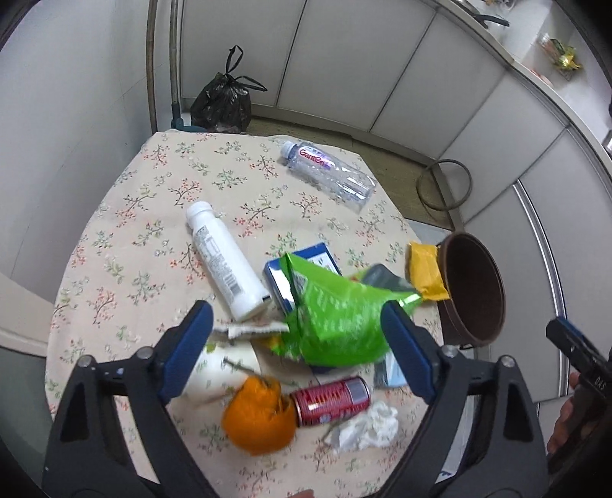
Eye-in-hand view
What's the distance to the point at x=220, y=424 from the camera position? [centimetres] 20.6 cm or so.
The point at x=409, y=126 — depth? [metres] Estimated at 0.828 m.
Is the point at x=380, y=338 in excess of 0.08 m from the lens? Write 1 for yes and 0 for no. 1
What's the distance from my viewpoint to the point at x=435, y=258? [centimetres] It's about 35.0 cm away.
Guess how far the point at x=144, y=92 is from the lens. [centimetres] Roughly 46.5 cm.
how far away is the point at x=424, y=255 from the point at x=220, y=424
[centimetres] They're about 39.3 cm apart.
